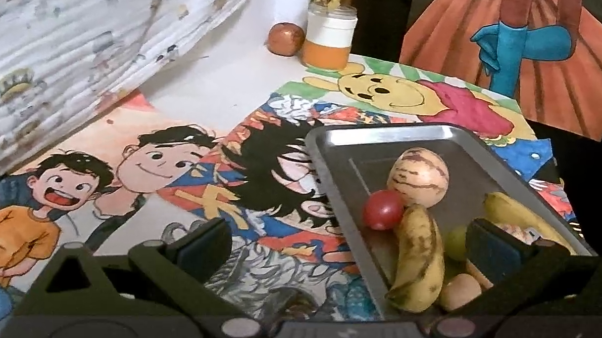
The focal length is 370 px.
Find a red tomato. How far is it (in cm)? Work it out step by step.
Position in the image: (383, 209)
Endpoints: (376, 230), (391, 189)
Span in the image = √((391 − 376)² + (230 − 189)²) = 44 px
True span ≈ 3.3 cm
Distance from the camera = focal length × true span ÷ span in the image = 370 × 3.3 ÷ 44 = 27.8 cm
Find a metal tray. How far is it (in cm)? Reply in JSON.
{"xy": [474, 170], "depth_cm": 37.5}
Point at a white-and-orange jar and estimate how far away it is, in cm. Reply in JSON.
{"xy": [329, 36], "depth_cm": 57.6}
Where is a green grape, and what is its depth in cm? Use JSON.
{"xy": [456, 242], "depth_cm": 25.3}
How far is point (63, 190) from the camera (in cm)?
22.7
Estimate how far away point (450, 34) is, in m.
0.828
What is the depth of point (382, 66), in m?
0.655
